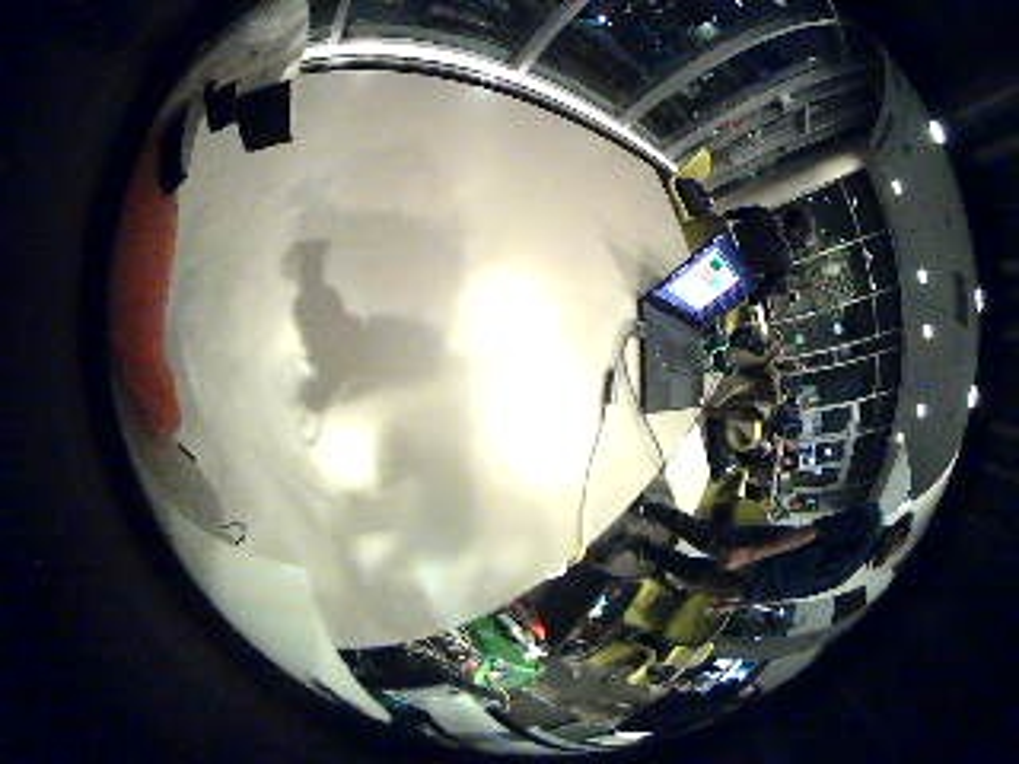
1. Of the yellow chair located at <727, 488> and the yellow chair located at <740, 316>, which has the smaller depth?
The yellow chair located at <727, 488>
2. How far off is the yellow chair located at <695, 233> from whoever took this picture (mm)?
1109 millimeters
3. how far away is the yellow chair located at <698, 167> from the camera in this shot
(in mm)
1562 millimeters
